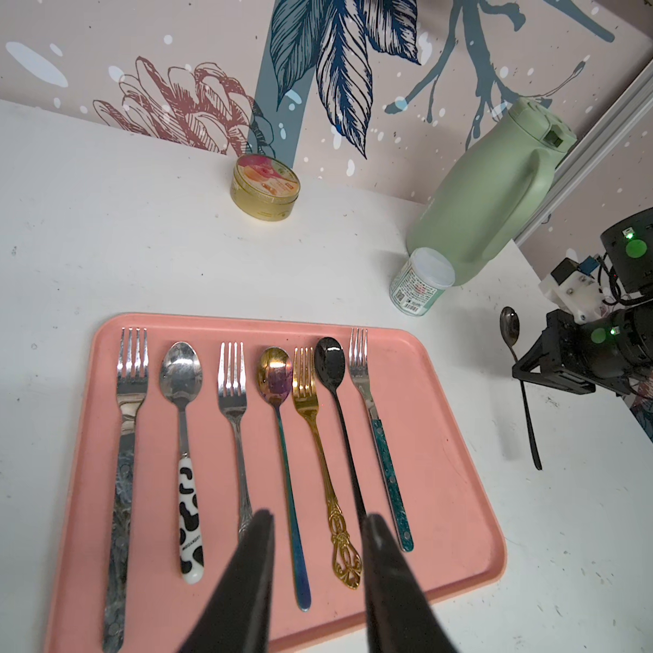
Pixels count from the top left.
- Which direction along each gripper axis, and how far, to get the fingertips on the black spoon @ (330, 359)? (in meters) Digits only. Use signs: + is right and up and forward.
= (0.009, -0.132, 0.279)
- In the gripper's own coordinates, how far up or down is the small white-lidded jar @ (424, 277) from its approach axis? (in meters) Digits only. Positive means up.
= -0.088
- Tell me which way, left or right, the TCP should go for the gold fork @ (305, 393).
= left
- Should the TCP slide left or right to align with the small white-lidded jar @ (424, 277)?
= right
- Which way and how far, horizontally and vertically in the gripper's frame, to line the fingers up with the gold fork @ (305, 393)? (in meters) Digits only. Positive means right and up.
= (-0.018, -0.152)
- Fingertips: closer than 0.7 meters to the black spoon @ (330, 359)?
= Yes
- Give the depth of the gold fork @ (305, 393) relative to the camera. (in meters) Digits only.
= 0.387
